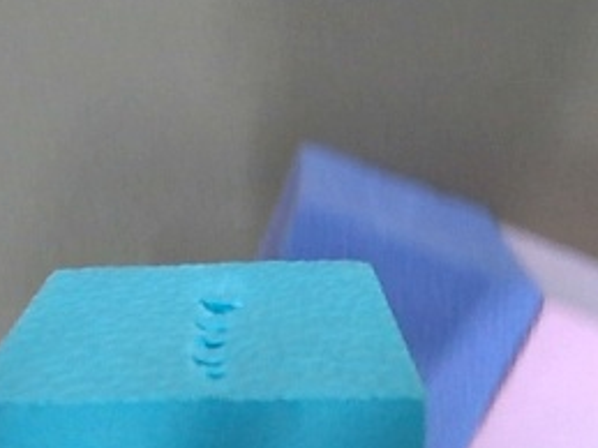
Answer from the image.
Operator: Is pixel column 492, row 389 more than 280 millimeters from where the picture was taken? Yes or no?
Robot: no
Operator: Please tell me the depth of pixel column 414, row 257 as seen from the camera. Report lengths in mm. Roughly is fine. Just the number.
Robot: 200
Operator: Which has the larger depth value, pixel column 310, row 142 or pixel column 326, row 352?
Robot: pixel column 310, row 142
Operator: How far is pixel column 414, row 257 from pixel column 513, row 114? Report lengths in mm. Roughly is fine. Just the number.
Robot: 74
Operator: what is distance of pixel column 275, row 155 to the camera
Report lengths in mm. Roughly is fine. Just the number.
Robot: 256
